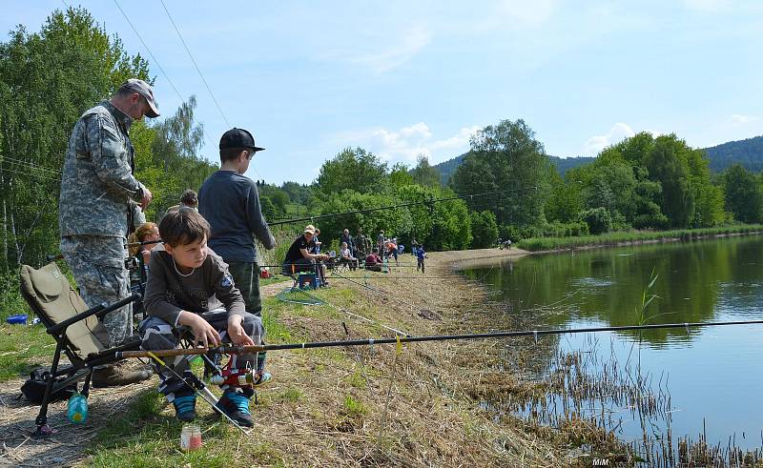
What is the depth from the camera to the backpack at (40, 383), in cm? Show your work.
Edges: (20, 388), (77, 388)
Actual span across the line of sight ≈ 35.9 cm
Span in the image = 77 − 20 = 57 px
Focal length ≈ 650 px
Distance = focal length × actual span / span in the image = 650 × 35.9 / 57 = 409.4 cm
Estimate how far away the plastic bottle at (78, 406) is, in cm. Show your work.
Edges: (77, 392), (77, 423)
Actual span across the line of sight ≈ 17.0 cm
Span in the image = 423 − 392 = 31 px
Distance = focal length × actual span / span in the image = 650 × 17.0 / 31 = 356.5 cm
